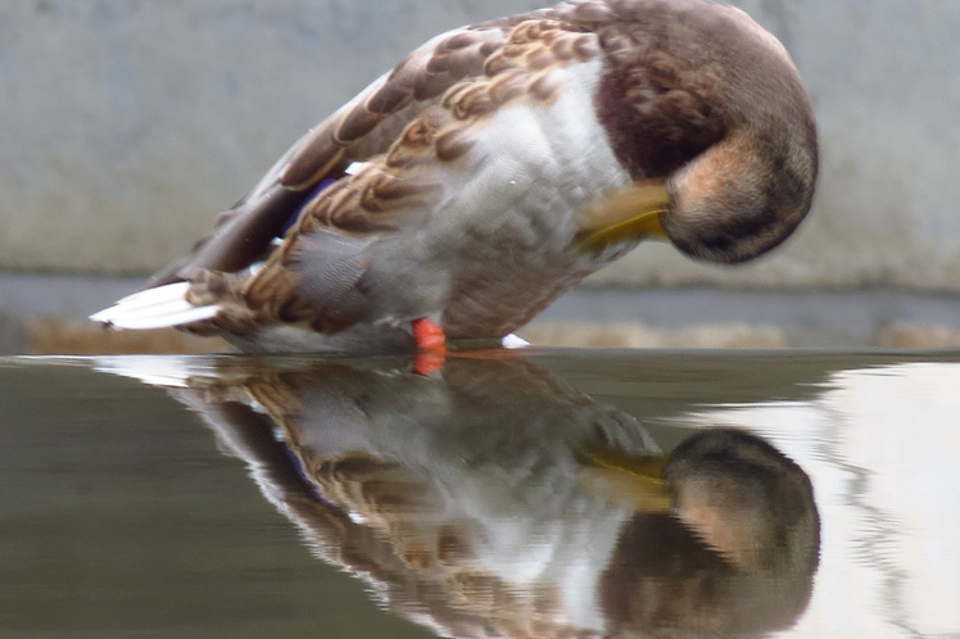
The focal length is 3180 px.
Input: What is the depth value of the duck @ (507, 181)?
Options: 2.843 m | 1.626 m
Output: 1.626 m
